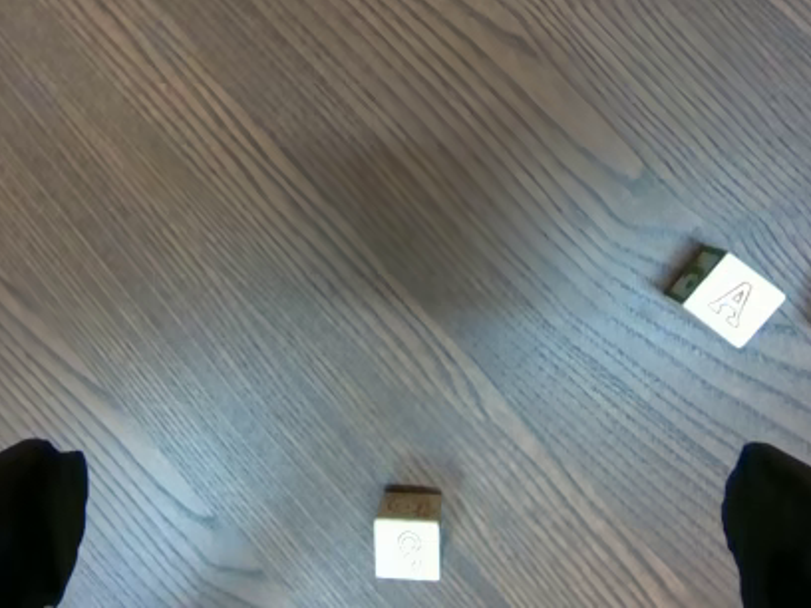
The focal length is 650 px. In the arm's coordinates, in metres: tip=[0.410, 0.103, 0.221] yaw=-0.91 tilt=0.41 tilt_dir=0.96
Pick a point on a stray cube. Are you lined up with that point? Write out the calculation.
Stray cube: pixel (724, 293)
Going straight down, the gripper lands at: (436, 290)
Error right in the image ≈ 0.123 m
Error up in the image ≈ 0.006 m
Image right, in the arm's axes = (cos(yaw), sin(yaw)) = (cos(-0.91), sin(-0.91)) = (0.614, -0.790)
Image up, in the arm's axes = (-sin(yaw), cos(yaw)) = (0.790, 0.614)
Move = error right × image right + error up × image up = 0.123 × (0.614, -0.790) + 0.006 × (0.790, 0.614) = (0.080, -0.093) m
Goal = tip + move = (0.410, 0.103) + (0.080, -0.093) = (0.490, 0.010) m
Distance to move = √(0.080² + (-0.093)²) = 0.123 m
Lined up (within 0.02 m)? 0.123 ≥ 0.02, so no
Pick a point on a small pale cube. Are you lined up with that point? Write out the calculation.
Small pale cube: pixel (406, 525)
Going straight down, the gripper lands at: (436, 290)
Error right in the image ≈ -0.011 m
Error up in the image ≈ -0.108 m
Image right, in the arm's axes = (cos(yaw), sin(yaw)) = (cos(-0.91), sin(-0.91)) = (0.614, -0.790)
Image up, in the arm's axes = (-sin(yaw), cos(yaw)) = (0.790, 0.614)
Move = error right × image right + error up × image up = -0.011 × (0.614, -0.790) + (-0.108) × (0.790, 0.614) = (-0.092, -0.058) m
Goal = tip + move = (0.410, 0.103) + (-0.092, -0.058) = (0.318, 0.045) m
Distance to move = √((-0.092)² + (-0.058)²) = 0.109 m
Lined up (within 0.02 m)? 0.109 ≥ 0.02, so no
